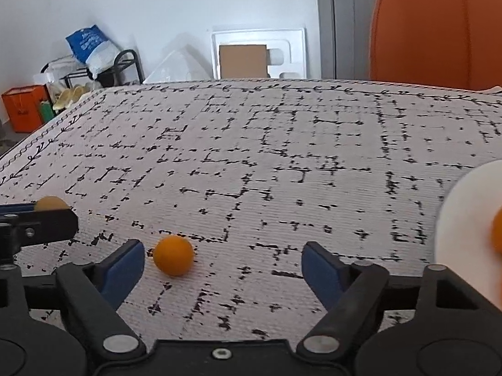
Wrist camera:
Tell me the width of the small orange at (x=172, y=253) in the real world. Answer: 24 mm
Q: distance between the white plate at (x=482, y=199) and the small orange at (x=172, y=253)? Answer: 196 mm
